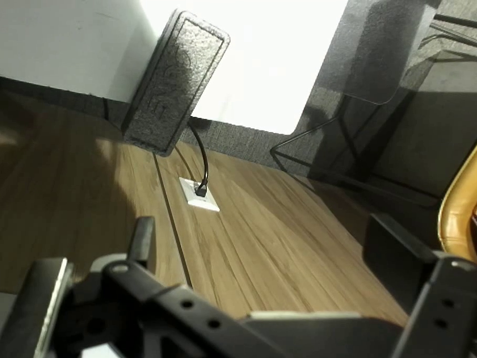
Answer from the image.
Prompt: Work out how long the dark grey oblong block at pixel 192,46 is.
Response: roughly 128 millimetres

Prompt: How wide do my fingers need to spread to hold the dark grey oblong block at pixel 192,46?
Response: roughly 55 millimetres

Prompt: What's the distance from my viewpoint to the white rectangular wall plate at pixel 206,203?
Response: roughly 929 millimetres

